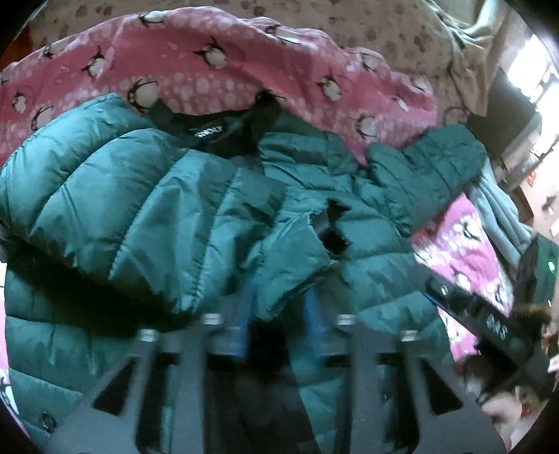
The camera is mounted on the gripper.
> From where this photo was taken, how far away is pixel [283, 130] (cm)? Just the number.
28.2
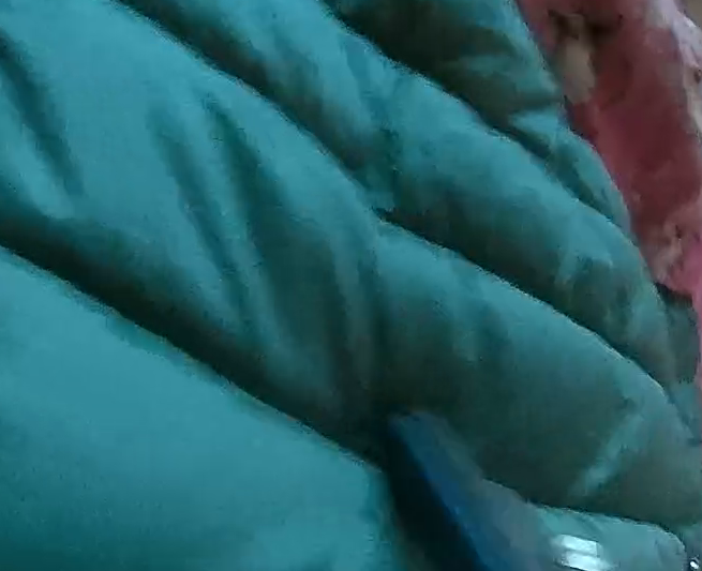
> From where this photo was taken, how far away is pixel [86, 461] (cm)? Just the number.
6.4
